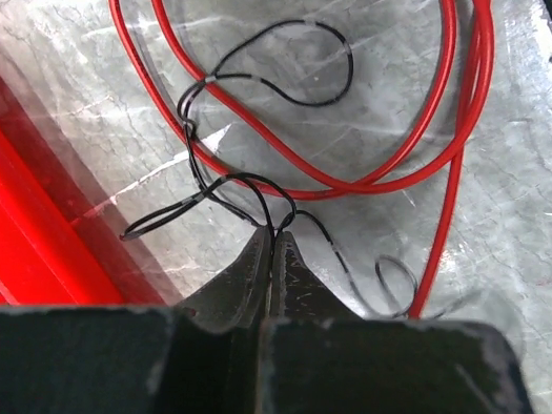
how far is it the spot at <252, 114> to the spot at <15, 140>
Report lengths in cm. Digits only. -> 11.8
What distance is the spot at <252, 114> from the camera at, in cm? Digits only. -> 14.3
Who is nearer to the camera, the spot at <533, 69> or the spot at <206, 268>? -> spot at <533, 69>
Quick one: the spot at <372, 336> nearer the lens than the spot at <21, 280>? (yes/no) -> yes
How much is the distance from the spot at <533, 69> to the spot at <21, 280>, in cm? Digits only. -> 18.4
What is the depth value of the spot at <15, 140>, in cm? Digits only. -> 18.8
